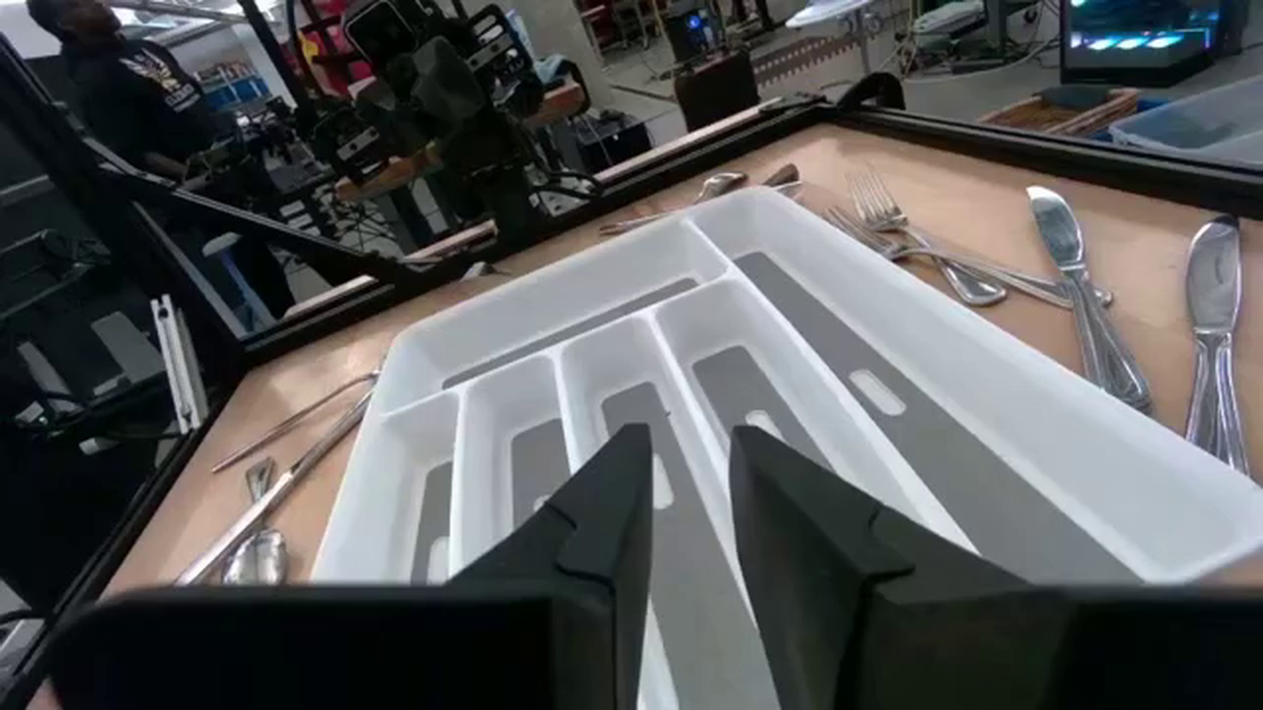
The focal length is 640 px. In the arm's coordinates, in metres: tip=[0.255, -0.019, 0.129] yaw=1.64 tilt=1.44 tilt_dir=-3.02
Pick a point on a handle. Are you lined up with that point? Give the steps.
Handle: pixel (1119, 377)
Spot straight below the gripper: below the image
Offset right in the image ≈ 0.162 m
Offset up in the image ≈ 0.146 m
Image right, in the arm's axes = (cos(yaw), sin(yaw)) = (cos(1.64), sin(1.64)) = (-0.069, 0.998)
Image up, in the arm's axes = (-sin(yaw), cos(yaw)) = (-0.998, -0.069)
Move = offset right × image right + offset up × image up = 0.162 × (-0.069, 0.998) + 0.146 × (-0.998, -0.069) = (-0.157, 0.152) m
Target = tip + move = (0.255, -0.019) + (-0.157, 0.152) = (0.098, 0.133) m
Length of the move = √((-0.157)² + 0.152²) = 0.219 m
Lined up (within 0.02 m)? 0.219 ≥ 0.02, so no
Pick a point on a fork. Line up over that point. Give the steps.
Fork: pixel (879, 210)
Spot straight below the gripper: below the image
Offset right in the image ≈ 0.143 m
Offset up in the image ≈ 0.386 m
Image right, in the arm's axes = (cos(yaw), sin(yaw)) = (cos(1.64), sin(1.64)) = (-0.069, 0.998)
Image up, in the arm's axes = (-sin(yaw), cos(yaw)) = (-0.998, -0.069)
Move = offset right × image right + offset up × image up = 0.143 × (-0.069, 0.998) + 0.386 × (-0.998, -0.069) = (-0.395, 0.116) m
Target = tip + move = (0.255, -0.019) + (-0.395, 0.116) = (-0.140, 0.097) m
Length of the move = √((-0.395)² + 0.116²) = 0.412 m
Lined up already (within 0.02 m)? 0.412 ≥ 0.02, so no
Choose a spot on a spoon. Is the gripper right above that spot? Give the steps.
Spoon: pixel (257, 565)
Spot straight below the gripper: below the image
Offset right in the image ≈ -0.281 m
Offset up in the image ≈ 0.173 m
Image right, in the arm's axes = (cos(yaw), sin(yaw)) = (cos(1.64), sin(1.64)) = (-0.069, 0.998)
Image up, in the arm's axes = (-sin(yaw), cos(yaw)) = (-0.998, -0.069)
Move = offset right × image right + offset up × image up = -0.281 × (-0.069, 0.998) + 0.173 × (-0.998, -0.069) = (-0.153, -0.292) m
Target = tip + move = (0.255, -0.019) + (-0.153, -0.292) = (0.102, -0.311) m
Length of the move = √((-0.153)² + (-0.292)²) = 0.330 m
Lined up (within 0.02 m)? 0.330 ≥ 0.02, so no
